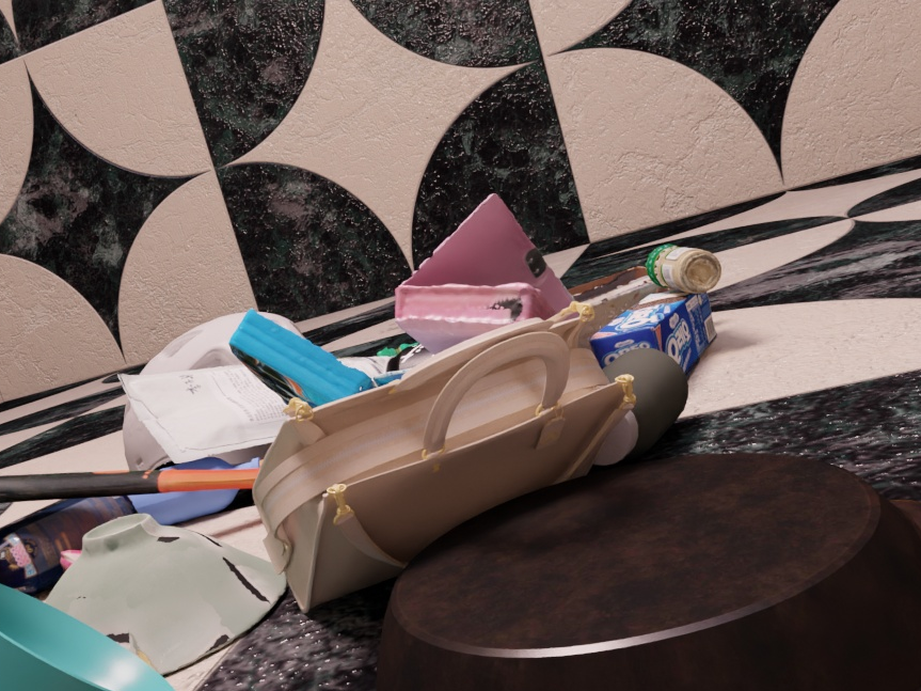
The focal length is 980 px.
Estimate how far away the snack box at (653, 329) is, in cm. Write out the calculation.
Endpoints: (591, 336), (715, 336)
Real size ≈ 11.0 cm
Apparent size = 715 − 591 = 124 px
Distance from the camera = focal length × real size / apparent size = 980 × 11.0 / 124 = 86.9 cm
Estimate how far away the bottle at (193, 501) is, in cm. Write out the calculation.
Endpoints: (128, 497), (259, 464)
Real size ≈ 11.4 cm
Apparent size = √((259 − 128)² + (497 − 464)²) = 135 px
Distance from the camera = focal length × real size / apparent size = 980 × 11.4 / 135 = 82.8 cm
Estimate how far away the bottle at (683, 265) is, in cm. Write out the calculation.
Endpoints: (645, 264), (721, 275)
Real size ≈ 7.0 cm
Apparent size = √((721 − 645)² + (275 − 264)²) = 77 px
Distance from the camera = focal length × real size / apparent size = 980 × 7.0 / 77 = 89.1 cm
